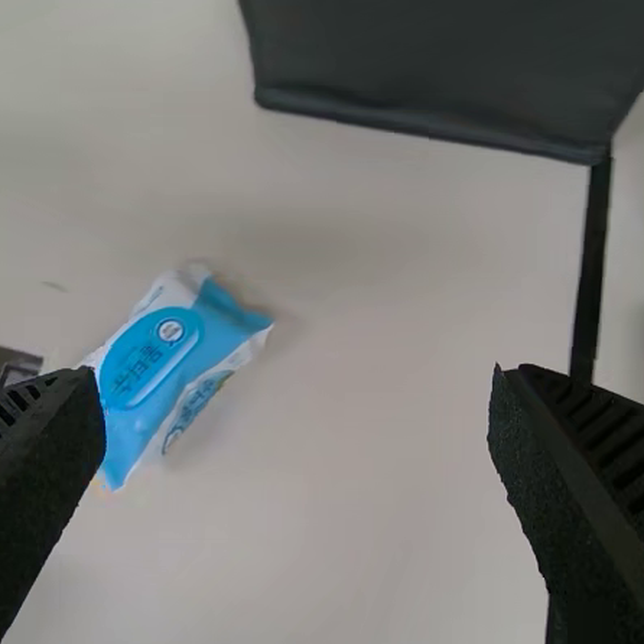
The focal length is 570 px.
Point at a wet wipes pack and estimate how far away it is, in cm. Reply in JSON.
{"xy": [184, 340], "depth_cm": 37.2}
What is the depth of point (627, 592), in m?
0.063
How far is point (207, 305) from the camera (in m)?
0.394
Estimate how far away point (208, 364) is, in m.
0.377
